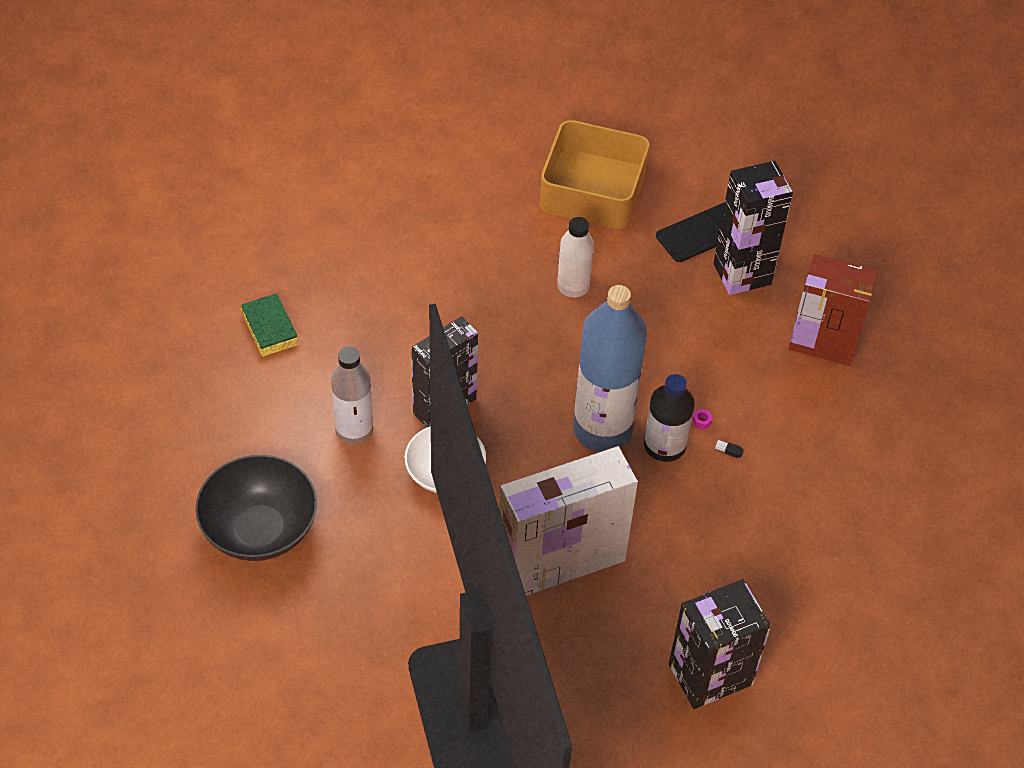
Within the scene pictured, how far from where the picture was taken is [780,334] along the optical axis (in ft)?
8.934

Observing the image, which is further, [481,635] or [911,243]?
[911,243]

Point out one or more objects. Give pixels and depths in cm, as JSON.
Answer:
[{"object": "bottle", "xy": [575, 259], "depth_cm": 268.1}, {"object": "phone", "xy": [692, 234], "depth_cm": 282.8}]

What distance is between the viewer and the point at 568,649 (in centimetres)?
239.1

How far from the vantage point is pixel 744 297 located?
9.070 feet

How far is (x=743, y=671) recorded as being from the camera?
2314mm

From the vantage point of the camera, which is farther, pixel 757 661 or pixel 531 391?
pixel 531 391

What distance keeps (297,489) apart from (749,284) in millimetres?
783

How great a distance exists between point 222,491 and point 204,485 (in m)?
0.039

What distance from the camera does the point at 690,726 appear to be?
2329mm

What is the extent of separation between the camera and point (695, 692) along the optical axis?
91.01 inches

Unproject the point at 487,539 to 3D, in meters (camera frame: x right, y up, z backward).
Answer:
(-0.028, -0.175, -1.996)

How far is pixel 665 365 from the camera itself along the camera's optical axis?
8.795ft

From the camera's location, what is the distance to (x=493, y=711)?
2322mm

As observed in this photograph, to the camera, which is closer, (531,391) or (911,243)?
(531,391)

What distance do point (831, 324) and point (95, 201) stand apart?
1.180 meters

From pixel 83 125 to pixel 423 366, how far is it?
0.847 metres

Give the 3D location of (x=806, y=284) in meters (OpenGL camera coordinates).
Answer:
(0.429, 0.145, -2.579)
